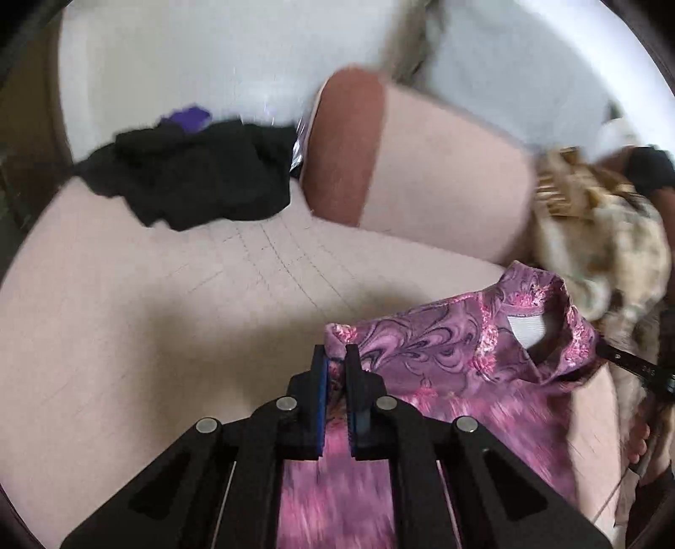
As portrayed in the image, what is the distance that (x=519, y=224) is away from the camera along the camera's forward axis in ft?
1.28

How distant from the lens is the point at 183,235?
0.926 feet

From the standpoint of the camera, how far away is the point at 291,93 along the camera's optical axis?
18.47 inches

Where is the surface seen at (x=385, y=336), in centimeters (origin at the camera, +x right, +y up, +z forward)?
(3.1, -3.3, 15.5)

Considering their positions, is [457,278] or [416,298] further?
[457,278]

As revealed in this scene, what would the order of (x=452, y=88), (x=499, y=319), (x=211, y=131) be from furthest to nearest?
(x=452, y=88)
(x=211, y=131)
(x=499, y=319)

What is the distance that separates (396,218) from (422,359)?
0.29 metres

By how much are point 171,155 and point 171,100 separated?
42.4 cm

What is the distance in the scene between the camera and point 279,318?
25.8cm

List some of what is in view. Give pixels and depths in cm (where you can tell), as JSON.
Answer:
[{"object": "small purple-and-pink patterned garment", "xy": [456, 368]}, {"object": "rust-and-pink cushion", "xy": [380, 161], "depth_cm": 34.1}, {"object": "pale pink sofa seat", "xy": [127, 321], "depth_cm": 20.2}]

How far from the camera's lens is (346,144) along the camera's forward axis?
0.34 m

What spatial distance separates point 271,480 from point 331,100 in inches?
17.67

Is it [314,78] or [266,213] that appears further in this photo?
[314,78]

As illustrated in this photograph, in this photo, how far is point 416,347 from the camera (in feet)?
0.50

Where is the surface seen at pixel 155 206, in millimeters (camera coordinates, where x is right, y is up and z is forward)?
(-231, 98, 262)

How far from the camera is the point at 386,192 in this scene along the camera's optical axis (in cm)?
36.8

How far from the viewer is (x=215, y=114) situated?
0.50 m

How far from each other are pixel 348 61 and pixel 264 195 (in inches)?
15.82
